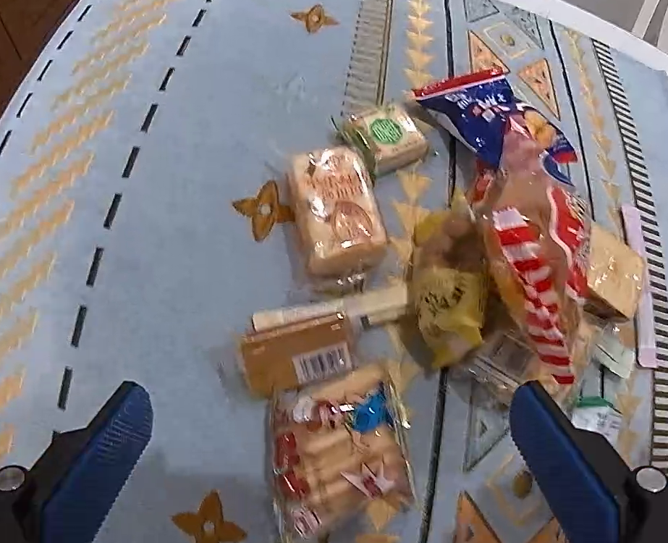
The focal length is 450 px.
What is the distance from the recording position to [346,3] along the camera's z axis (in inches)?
14.54

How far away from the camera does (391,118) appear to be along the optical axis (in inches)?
11.98

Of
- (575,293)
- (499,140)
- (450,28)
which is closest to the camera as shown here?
(575,293)

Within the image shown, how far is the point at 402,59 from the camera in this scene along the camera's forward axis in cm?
35.1

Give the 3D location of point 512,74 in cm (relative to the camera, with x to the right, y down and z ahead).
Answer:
(16.8, -18.3, 36.6)

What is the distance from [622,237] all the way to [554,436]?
1.039 ft

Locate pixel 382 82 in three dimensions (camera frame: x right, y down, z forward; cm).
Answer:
(4.0, -15.2, 33.8)

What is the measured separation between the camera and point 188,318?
0.842 ft

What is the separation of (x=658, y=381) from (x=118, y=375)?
394 mm

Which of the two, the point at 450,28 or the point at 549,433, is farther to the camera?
the point at 450,28

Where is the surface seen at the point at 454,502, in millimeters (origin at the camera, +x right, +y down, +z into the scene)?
(74, 141, 240)

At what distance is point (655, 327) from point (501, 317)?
0.606ft

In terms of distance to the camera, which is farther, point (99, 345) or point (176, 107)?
point (176, 107)

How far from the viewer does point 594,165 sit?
34.5cm

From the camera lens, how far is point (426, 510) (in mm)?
237

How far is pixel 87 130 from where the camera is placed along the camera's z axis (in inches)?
11.40

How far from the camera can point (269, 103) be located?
0.317 m

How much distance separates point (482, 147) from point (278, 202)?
14.7 centimetres

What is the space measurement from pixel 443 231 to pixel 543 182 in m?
0.068

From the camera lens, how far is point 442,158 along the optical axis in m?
0.321

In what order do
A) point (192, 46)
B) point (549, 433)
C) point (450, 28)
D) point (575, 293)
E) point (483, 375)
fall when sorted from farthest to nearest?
point (450, 28), point (192, 46), point (483, 375), point (575, 293), point (549, 433)

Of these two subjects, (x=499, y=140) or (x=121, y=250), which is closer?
(x=121, y=250)

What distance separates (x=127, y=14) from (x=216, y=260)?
10.62 inches
